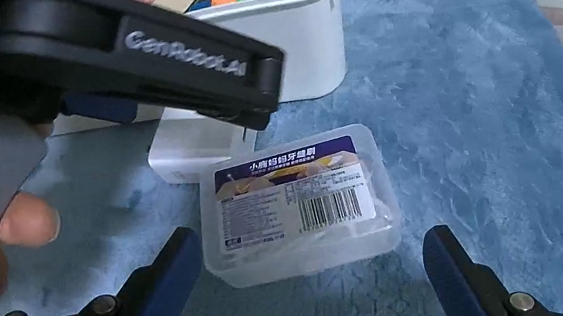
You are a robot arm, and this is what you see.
How long is the label at (313,188) from one end to the other? (in centimeters)
Answer: 7
How far is the label at (313,188) away from the white bin at (303,22)? (in centimeters)
Answer: 8
